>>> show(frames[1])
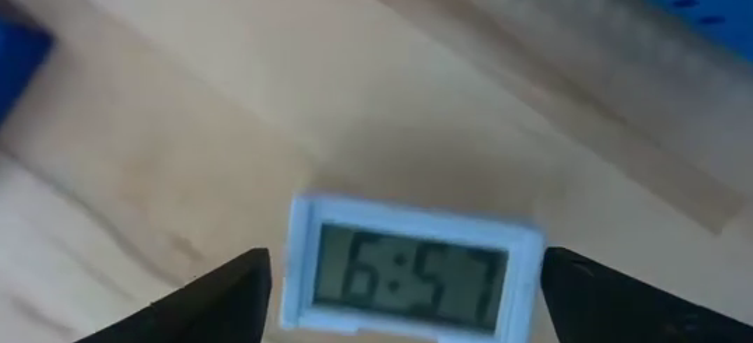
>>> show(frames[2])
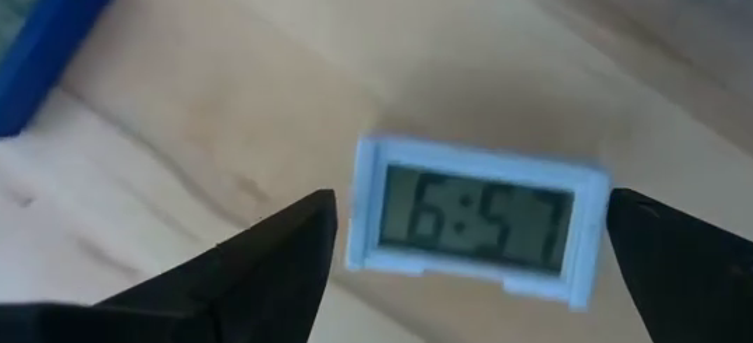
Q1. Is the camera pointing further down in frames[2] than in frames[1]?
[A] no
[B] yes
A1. [B]

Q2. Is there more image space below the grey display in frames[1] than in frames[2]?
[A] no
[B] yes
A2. [A]

